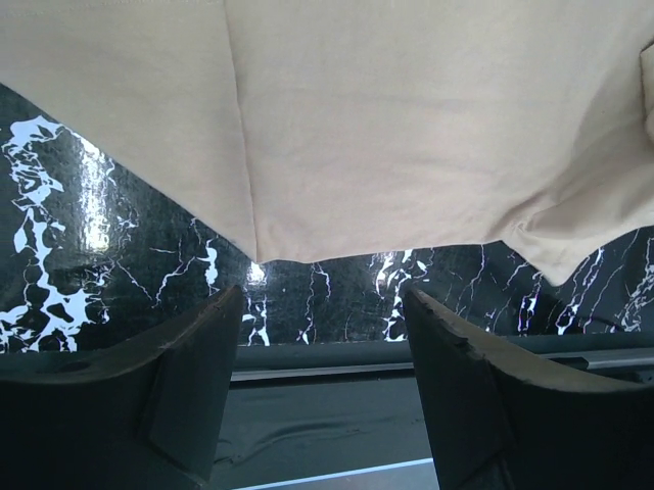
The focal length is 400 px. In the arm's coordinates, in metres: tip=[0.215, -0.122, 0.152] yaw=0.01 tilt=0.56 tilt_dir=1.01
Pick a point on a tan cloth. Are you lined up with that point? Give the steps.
Tan cloth: at (328, 128)
Spot straight below the gripper: (260, 199)
Error right in the image: about 0.048 m
Error up in the image: about 0.046 m
Image right, in the arm's axes = (cos(yaw), sin(yaw)) = (cos(0.01), sin(0.01)) = (1.000, 0.010)
Image up, in the arm's axes = (-sin(yaw), cos(yaw)) = (-0.010, 1.000)
Move = error right * image right + error up * image up = 0.048 * (1.000, 0.010) + 0.046 * (-0.010, 1.000) = (0.048, 0.046) m
Target = tip + move = (0.215, -0.122) + (0.048, 0.046) = (0.263, -0.076) m
Length of the move = sqrt(0.048^2 + 0.046^2) = 0.066 m
Lined up (within 0.02 m)? 0.066 >= 0.02, so no
